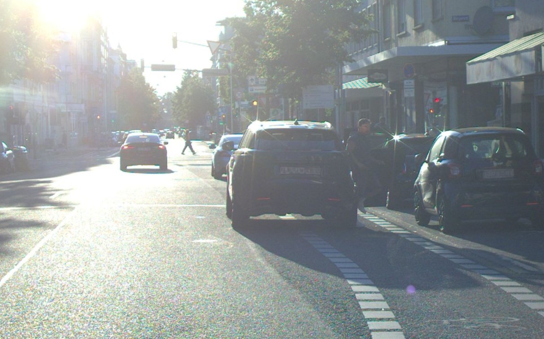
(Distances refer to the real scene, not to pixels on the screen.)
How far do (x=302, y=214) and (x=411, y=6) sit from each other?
3689 cm

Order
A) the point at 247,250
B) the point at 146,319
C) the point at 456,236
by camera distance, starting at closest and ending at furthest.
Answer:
the point at 146,319, the point at 247,250, the point at 456,236

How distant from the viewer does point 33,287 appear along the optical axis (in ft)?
49.4

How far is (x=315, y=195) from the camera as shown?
22944mm

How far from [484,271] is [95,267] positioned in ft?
14.3

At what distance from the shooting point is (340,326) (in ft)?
40.1

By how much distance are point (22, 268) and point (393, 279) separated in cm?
417

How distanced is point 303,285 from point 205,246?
199 inches

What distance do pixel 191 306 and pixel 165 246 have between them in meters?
6.61

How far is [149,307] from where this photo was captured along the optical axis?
1337 centimetres

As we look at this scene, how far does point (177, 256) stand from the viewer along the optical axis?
18680mm

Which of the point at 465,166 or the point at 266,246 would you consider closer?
the point at 266,246

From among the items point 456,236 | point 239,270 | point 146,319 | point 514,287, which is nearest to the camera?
point 146,319

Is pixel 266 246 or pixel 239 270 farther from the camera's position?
pixel 266 246

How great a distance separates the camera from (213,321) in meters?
12.4

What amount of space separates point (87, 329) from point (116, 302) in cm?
184

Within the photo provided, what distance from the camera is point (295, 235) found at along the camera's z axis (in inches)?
880

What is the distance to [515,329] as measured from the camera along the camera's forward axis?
12.1 meters

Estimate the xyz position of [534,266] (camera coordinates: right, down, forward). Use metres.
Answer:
(3.06, 1.13, 17.95)

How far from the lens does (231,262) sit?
17.9 meters

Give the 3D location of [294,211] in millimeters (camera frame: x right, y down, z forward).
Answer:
(345, 631, 23396)

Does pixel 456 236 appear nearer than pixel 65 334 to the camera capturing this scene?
No

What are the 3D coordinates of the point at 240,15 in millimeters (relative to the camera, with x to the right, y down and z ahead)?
(-1499, -7215, 72525)
